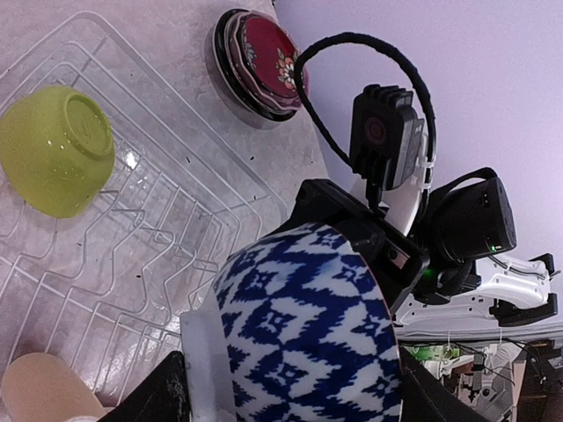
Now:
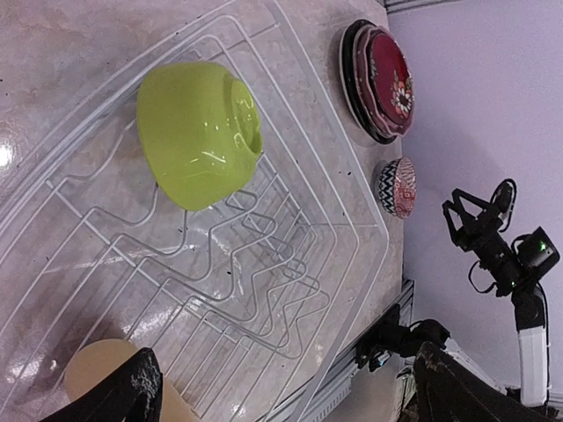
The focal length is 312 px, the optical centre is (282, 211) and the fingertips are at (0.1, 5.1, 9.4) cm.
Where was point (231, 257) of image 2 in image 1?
[137, 260]
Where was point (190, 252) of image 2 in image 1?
[94, 263]
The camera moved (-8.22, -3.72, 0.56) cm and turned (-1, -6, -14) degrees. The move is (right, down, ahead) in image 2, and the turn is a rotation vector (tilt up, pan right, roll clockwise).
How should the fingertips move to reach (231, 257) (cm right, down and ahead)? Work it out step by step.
Same point in image 1: (137, 260)
Lens distortion: too large to triangulate
Depth ≈ 33.1 cm
Right of the camera = (x − centre x) × depth / focal length = (231 − 282) × 33.1 / 312 = -5.4 cm
Down from the camera = (y − centre y) × depth / focal length = (257 − 211) × 33.1 / 312 = 4.9 cm
Offset = (right, down, depth) − fingertips = (-5.4, 4.9, 33.1) − (0.1, 5.1, 9.4) = (-5.5, -0.2, 23.7) cm
Would the fingertips close on that exact spot? no
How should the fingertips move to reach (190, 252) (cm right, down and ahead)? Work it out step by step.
Same point in image 1: (94, 263)
Lens distortion: too large to triangulate
Depth ≈ 29.3 cm
Right of the camera ≈ -9.0 cm
Down from the camera ≈ 4.0 cm
Offset = (right, down, depth) − fingertips = (-9.0, 4.0, 29.3) − (0.1, 5.1, 9.4) = (-9.1, -1.1, 19.9) cm
Would the fingertips close on that exact spot? no
